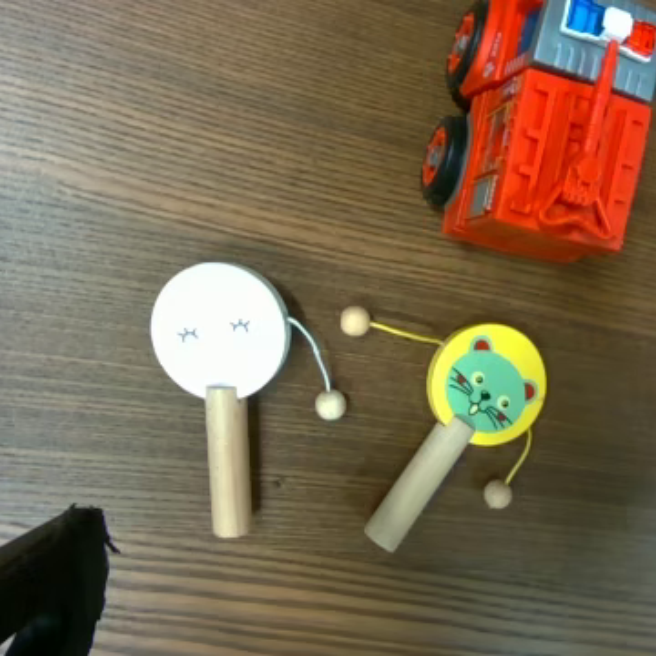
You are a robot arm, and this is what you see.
> If you crop this photo a little at a time from the bottom edge, which of the red toy truck or the yellow cat-face rattle gets cut off first?
The yellow cat-face rattle.
> With y pointing up, when moving the mouse from the yellow cat-face rattle to the red toy truck, is the vertical offset negative or positive?
Positive.
> Holding the gripper still, which way must the red toy truck be shifted, left or right as the camera sees it, to end up at the gripper?
Left.
